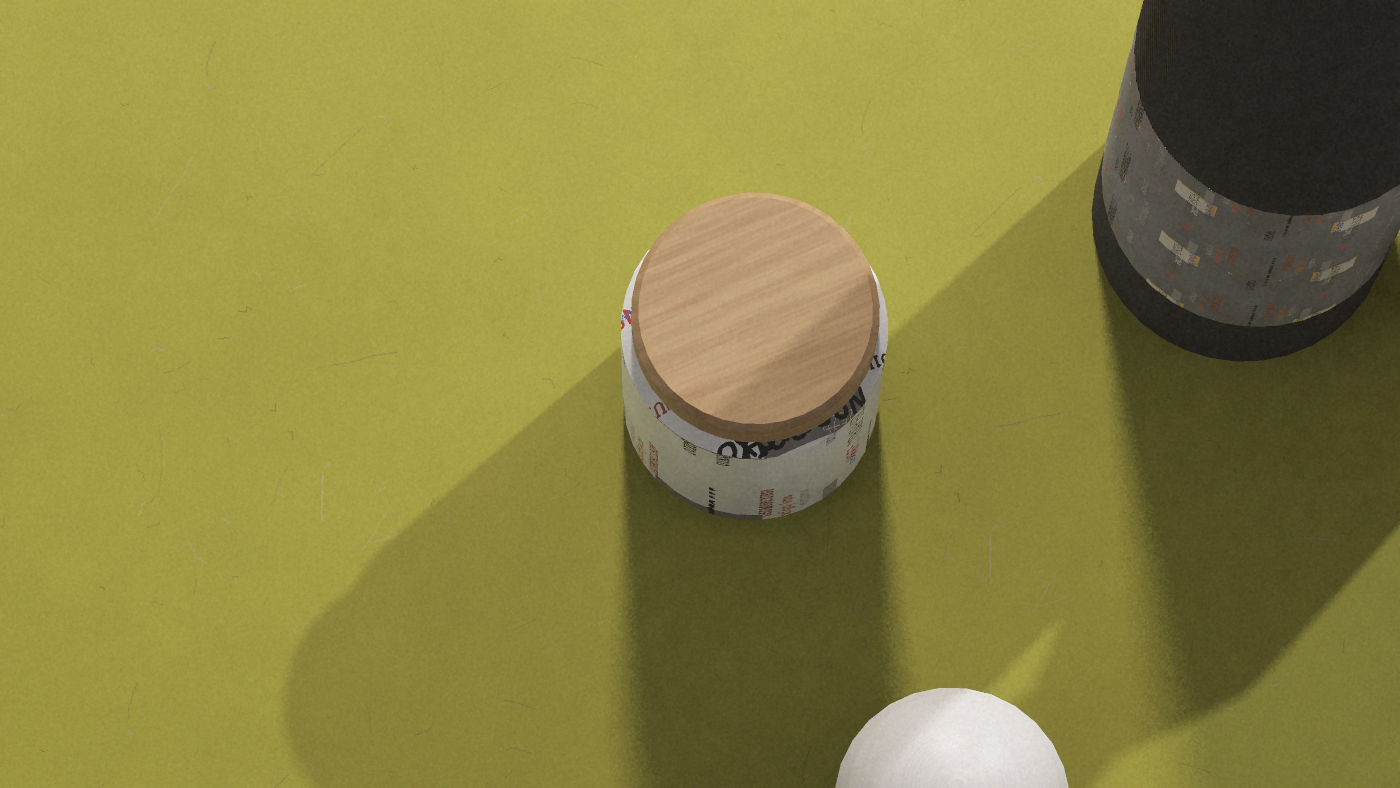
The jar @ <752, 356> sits 154 centimeters from the camera.
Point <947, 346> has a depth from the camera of 165 centimeters.
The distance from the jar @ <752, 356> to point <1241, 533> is 18 centimeters.
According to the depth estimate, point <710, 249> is 155 centimeters from the camera.
